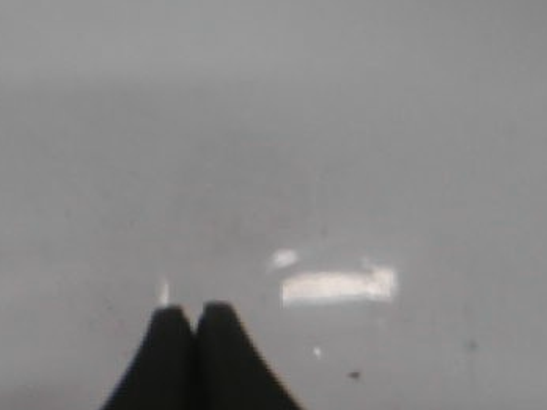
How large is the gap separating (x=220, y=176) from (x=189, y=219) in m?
0.01

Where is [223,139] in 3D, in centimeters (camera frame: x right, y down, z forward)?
(-1.0, -1.4, 15.9)

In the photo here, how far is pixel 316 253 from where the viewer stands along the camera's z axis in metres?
0.16

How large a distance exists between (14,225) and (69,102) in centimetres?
2.8

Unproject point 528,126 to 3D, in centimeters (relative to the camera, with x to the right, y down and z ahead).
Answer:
(5.1, -1.6, 16.2)

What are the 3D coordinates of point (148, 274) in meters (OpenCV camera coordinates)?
(-0.026, 0.014, 0.157)

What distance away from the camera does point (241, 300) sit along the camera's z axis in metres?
0.16

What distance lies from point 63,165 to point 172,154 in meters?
0.02

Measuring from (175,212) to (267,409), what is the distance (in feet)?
0.26

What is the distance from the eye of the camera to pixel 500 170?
16.2 cm

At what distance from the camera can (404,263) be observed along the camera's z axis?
0.524ft

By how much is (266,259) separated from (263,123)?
28 mm

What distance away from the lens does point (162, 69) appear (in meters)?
0.16

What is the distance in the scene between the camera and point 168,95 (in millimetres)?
159

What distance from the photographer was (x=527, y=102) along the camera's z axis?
0.16m

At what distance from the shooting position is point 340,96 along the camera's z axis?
0.528ft

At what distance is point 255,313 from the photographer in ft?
0.52

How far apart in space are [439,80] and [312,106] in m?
0.03
